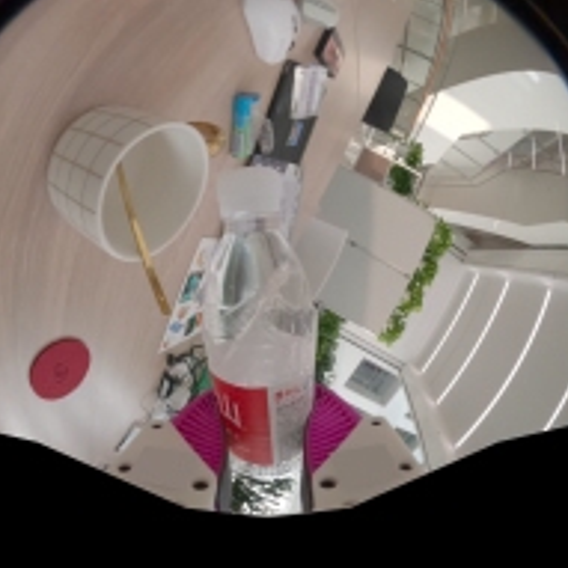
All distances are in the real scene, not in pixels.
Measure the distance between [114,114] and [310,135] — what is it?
0.494 m

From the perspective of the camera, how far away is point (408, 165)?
8.899ft

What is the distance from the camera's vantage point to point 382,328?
287.5cm

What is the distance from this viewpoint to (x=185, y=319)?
1.447 feet

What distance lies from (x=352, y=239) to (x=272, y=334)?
288.2 cm

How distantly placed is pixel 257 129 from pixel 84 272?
0.265 m

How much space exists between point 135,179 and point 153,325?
247 millimetres

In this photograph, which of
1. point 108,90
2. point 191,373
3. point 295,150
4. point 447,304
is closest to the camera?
point 108,90

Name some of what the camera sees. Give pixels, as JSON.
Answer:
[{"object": "clear bottle", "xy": [266, 307]}]

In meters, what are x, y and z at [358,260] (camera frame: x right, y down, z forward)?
(0.838, -0.265, 2.835)

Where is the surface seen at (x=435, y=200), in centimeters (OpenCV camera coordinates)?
(394.8, -211.7, 561.8)

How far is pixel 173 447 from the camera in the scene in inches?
3.14

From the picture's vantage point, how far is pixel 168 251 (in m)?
0.307

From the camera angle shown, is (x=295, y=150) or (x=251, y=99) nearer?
(x=251, y=99)

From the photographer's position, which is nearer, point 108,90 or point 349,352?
point 108,90

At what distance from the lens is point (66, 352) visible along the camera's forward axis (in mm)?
199

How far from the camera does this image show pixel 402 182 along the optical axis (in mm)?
2808

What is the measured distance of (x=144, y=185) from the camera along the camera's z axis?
0.165 meters
